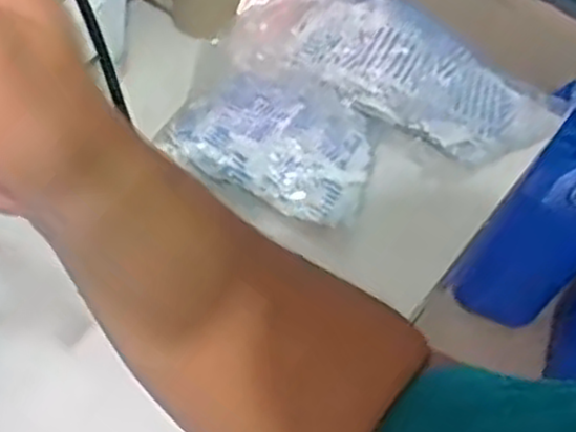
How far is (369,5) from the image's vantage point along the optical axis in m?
0.83

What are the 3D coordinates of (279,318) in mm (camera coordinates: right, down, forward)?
(-4, 39, 312)

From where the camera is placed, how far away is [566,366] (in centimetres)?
180.2

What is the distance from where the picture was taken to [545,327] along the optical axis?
175.9cm

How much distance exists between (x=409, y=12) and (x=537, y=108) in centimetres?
14.9

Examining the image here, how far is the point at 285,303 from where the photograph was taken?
321 millimetres

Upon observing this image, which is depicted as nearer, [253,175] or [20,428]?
[20,428]

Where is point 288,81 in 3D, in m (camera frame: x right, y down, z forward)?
(-0.003, -0.119, 0.769)

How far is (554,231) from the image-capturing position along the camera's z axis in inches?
60.94

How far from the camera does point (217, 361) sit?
318 millimetres

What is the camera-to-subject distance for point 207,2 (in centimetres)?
79.6

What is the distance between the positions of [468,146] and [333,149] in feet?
0.41

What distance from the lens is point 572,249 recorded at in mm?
1575

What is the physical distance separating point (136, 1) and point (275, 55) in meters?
0.15

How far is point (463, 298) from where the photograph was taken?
176.0cm

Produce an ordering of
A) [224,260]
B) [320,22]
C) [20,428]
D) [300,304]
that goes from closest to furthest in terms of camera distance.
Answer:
[224,260] < [300,304] < [20,428] < [320,22]

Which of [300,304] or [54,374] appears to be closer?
[300,304]

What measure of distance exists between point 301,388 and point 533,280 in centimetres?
140.0

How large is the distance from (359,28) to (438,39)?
73 mm

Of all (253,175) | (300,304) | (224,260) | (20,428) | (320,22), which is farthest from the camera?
(320,22)

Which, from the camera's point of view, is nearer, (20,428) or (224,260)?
(224,260)

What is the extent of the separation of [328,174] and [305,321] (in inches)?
15.00

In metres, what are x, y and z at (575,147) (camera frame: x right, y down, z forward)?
(0.468, -0.107, 1.503)
